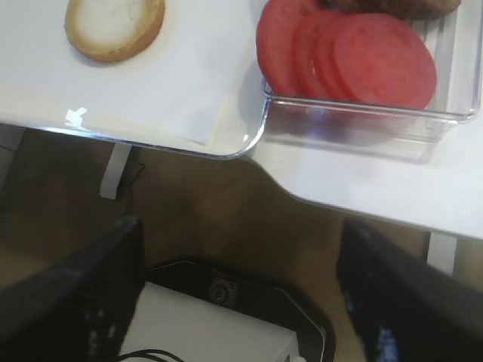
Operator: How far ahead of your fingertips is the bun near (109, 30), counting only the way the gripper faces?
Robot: 25.5 centimeters
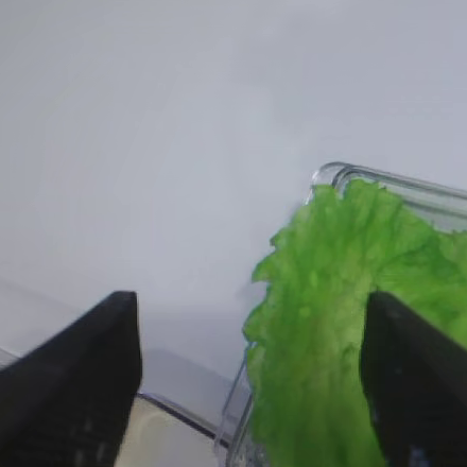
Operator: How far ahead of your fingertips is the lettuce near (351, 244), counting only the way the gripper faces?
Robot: 8.1 centimeters
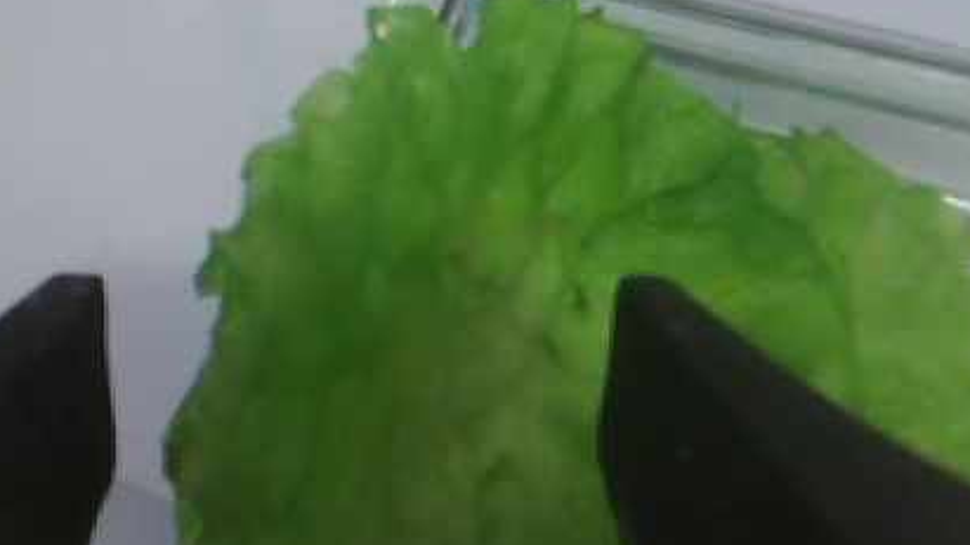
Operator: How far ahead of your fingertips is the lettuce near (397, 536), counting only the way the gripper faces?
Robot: 1.4 centimeters
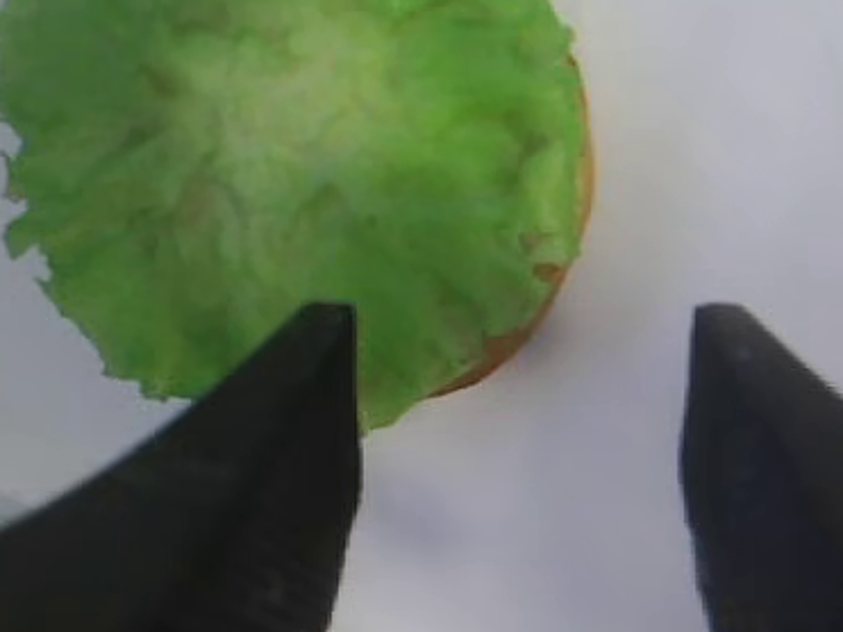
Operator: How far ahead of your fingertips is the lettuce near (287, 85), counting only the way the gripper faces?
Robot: 10.2 centimeters
